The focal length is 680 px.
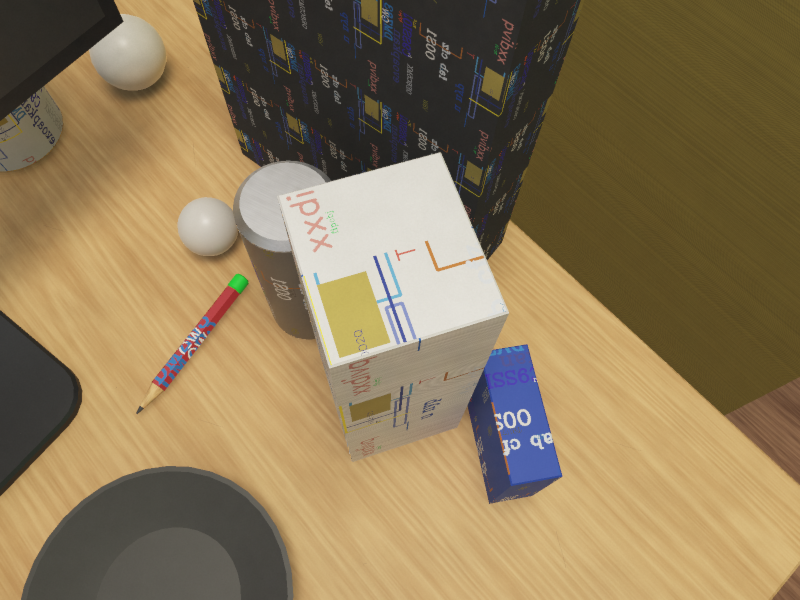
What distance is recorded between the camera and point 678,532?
0.41 m

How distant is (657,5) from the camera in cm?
66.3

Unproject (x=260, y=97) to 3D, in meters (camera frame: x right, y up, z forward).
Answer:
(-0.085, 0.123, 0.411)

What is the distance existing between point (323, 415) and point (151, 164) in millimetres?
231

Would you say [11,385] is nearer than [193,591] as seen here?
No

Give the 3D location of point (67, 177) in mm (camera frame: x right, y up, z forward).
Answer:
(-243, 90, 494)

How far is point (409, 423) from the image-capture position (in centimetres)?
36.9

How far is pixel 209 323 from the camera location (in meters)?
0.44

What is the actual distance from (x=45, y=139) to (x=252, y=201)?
24.8 cm

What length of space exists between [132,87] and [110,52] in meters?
0.03

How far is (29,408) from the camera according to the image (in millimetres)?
416

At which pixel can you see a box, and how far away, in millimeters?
(512,427), 350 millimeters

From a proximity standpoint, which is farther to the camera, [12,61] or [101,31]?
[101,31]

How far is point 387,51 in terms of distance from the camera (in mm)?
295

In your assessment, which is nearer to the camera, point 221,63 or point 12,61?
point 12,61

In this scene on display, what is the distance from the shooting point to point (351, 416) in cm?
31.3

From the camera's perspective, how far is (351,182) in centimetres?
27.0

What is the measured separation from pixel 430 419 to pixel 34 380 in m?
0.25
